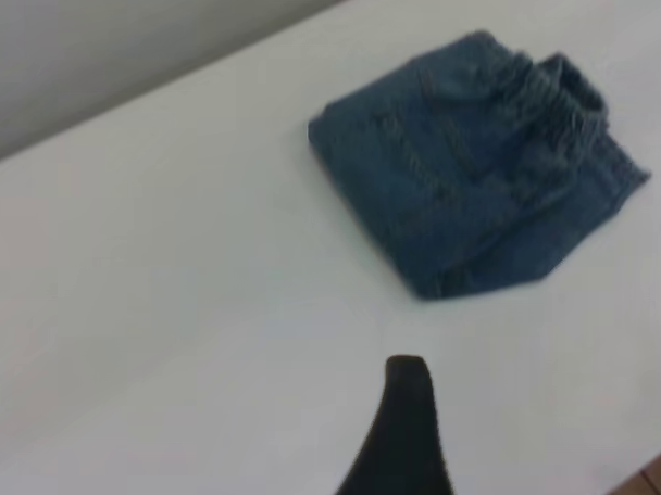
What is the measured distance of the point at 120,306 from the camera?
62.4cm

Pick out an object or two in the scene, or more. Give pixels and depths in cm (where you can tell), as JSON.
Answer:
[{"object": "pants", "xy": [466, 163], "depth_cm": 62.2}, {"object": "brown wooden floor", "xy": [657, 483]}]

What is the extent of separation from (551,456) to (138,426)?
0.35 m

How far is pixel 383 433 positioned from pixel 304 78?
2.200ft

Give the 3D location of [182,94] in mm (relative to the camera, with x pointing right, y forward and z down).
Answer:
(-160, 729, -165)

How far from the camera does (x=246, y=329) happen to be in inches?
24.08

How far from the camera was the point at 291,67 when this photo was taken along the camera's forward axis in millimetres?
740

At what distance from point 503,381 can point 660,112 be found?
1.124 feet

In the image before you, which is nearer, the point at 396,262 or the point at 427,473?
the point at 427,473

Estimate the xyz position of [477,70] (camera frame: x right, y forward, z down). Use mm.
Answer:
(146, 663, -176)

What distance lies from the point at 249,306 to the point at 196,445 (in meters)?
0.13

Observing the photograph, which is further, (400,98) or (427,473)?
(400,98)

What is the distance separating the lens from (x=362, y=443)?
566 mm

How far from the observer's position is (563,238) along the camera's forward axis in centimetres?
62.9

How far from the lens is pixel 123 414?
0.58 metres

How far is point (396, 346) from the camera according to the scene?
23.74 inches

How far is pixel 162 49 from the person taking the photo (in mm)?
769
